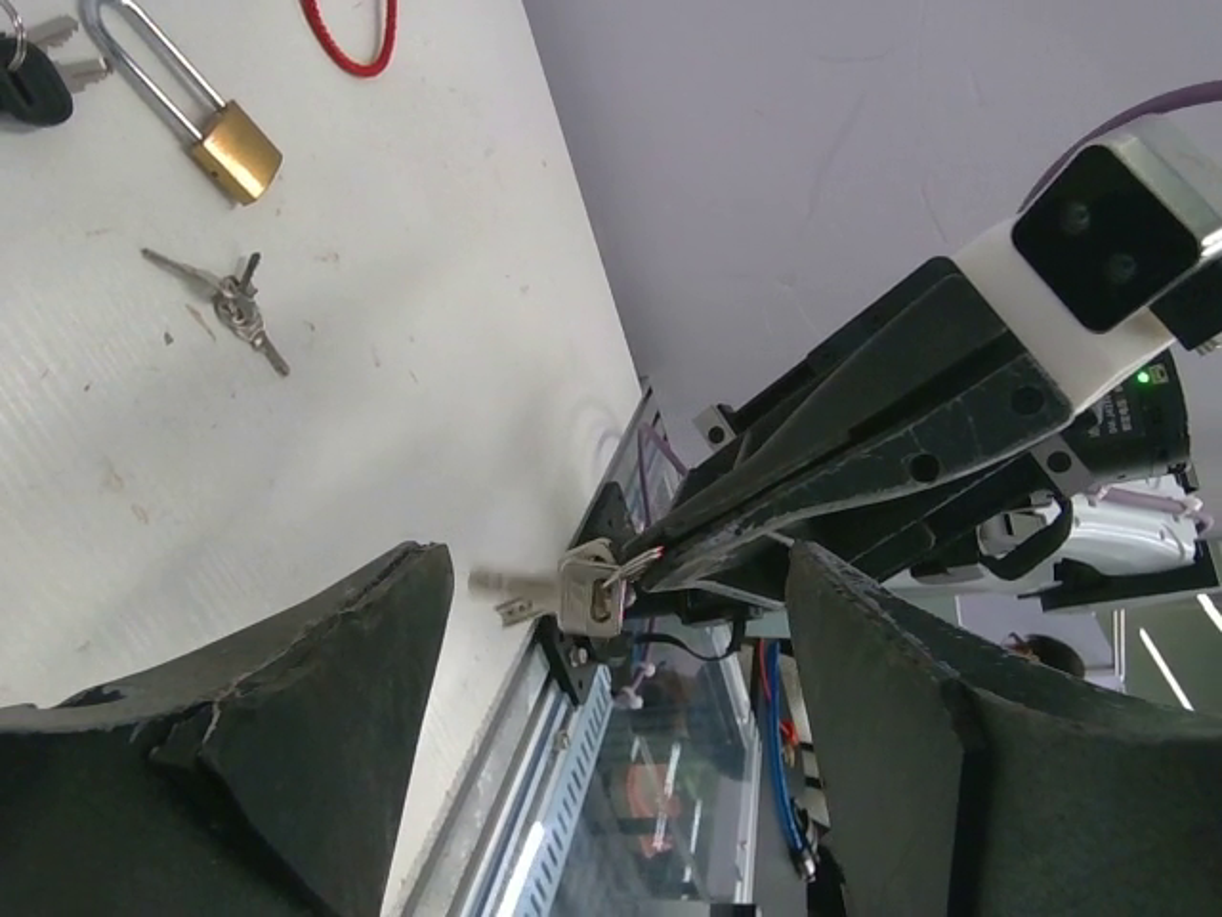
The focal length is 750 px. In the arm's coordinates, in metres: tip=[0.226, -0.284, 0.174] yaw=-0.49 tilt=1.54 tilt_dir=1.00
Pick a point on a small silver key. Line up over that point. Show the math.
Small silver key: at (579, 585)
Where the gripper would land: (65, 652)
Error right in the image ≈ 0.027 m
Error up in the image ≈ 0.009 m
Image right, in the arm's axes = (cos(yaw), sin(yaw)) = (cos(-0.49), sin(-0.49)) = (0.882, -0.471)
Image up, in the arm's axes = (-sin(yaw), cos(yaw)) = (0.471, 0.882)
Move = error right × image right + error up × image up = 0.027 × (0.882, -0.471) + 0.009 × (0.471, 0.882) = (0.028, -0.005) m
New position = tip + move = (0.226, -0.284) + (0.028, -0.005) = (0.254, -0.289) m
Length of the move = √(0.028² + (-0.005)²) = 0.028 m
Lined up to begin with (within 0.02 m)? 0.028 ≥ 0.02, so no
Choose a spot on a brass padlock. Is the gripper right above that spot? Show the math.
Brass padlock: at (233, 148)
Where the gripper would land: (65, 652)
Error right in the image ≈ -0.031 m (as if seen from straight overhead; perspective puts the point's pixel right of the landing spot)
Error up in the image ≈ 0.179 m
Image right, in the arm's axes = (cos(yaw), sin(yaw)) = (cos(-0.49), sin(-0.49)) = (0.882, -0.471)
Image up, in the arm's axes = (-sin(yaw), cos(yaw)) = (0.471, 0.882)
Move = error right × image right + error up × image up = -0.031 × (0.882, -0.471) + 0.179 × (0.471, 0.882) = (0.057, 0.172) m
New position = tip + move = (0.226, -0.284) + (0.057, 0.172) = (0.283, -0.112) m
Length of the move = √(0.057² + 0.172²) = 0.181 m
Lined up (within 0.02 m)? 0.181 ≥ 0.02, so no
